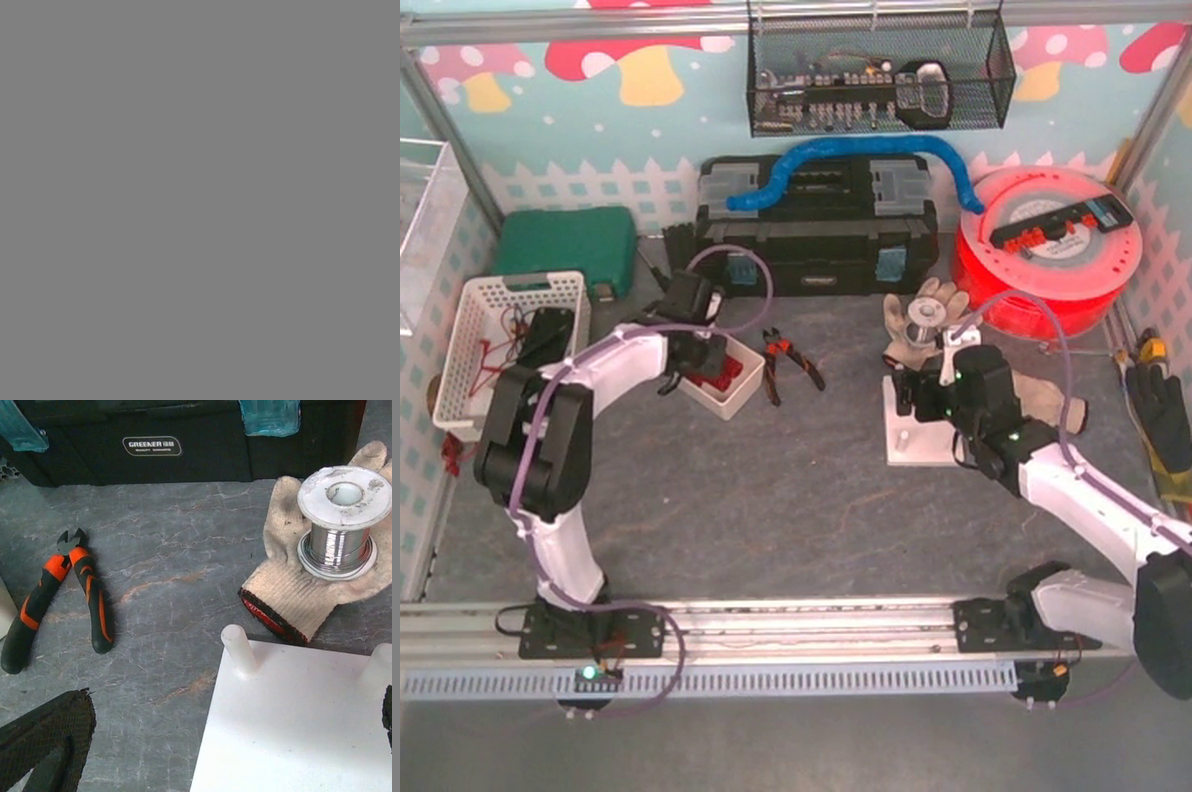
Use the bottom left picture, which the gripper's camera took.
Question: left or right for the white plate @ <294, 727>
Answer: right

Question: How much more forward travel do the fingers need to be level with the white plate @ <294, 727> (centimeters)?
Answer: ~7.0 cm

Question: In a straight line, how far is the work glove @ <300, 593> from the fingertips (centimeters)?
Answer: ~16.1 cm

